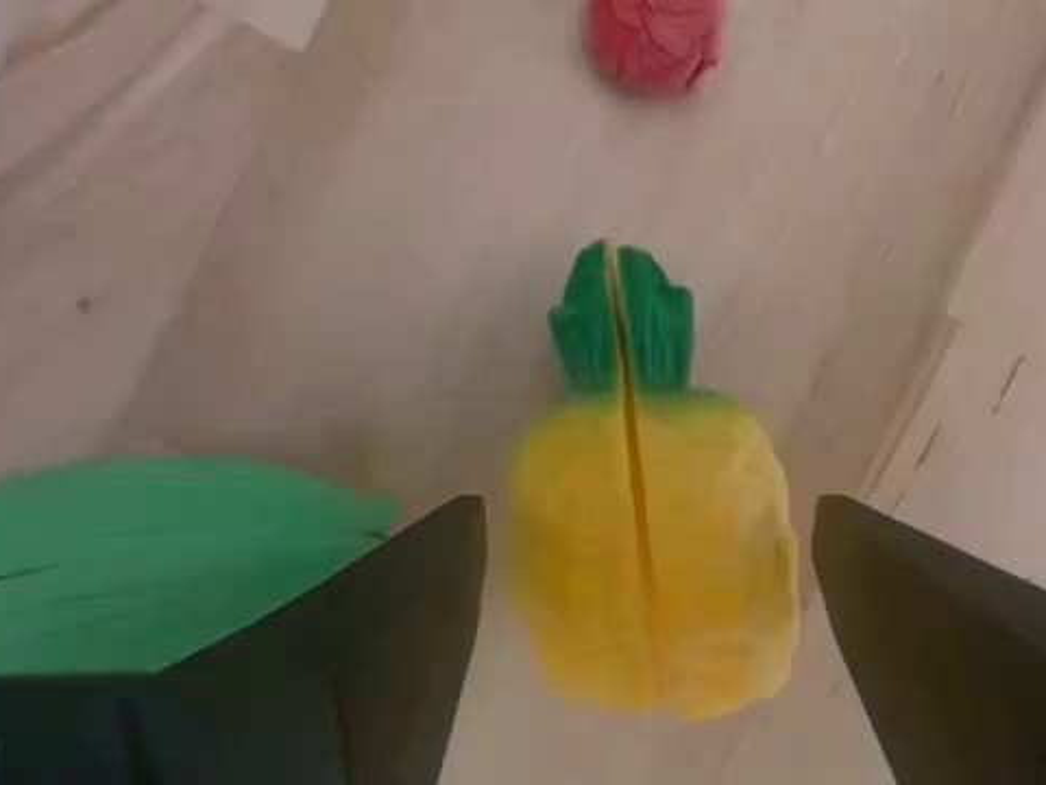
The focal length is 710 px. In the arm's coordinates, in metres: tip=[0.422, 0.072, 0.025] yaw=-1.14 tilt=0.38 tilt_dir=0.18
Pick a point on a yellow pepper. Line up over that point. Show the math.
Yellow pepper: at (650, 535)
Where the gripper would land: (662, 516)
Offset right in the picture ≈ -0.003 m
Offset up in the picture ≈ -0.001 m
Picture right, in the arm's axes = (cos(yaw), sin(yaw)) = (cos(-1.14), sin(-1.14)) = (0.418, -0.909)
Picture up, in the arm's axes = (-sin(yaw), cos(yaw)) = (0.909, 0.418)
Move = offset right × picture right + offset up × picture up = -0.003 × (0.418, -0.909) + (-0.001) × (0.909, 0.418) = (-0.002, 0.002) m
New position = tip + move = (0.422, 0.072) + (-0.002, 0.002) = (0.420, 0.074) m
Length of the move = √((-0.002)² + 0.002²) = 0.003 m
Lined up before the move (within 0.02 m)? 0.003 < 0.02, so yes
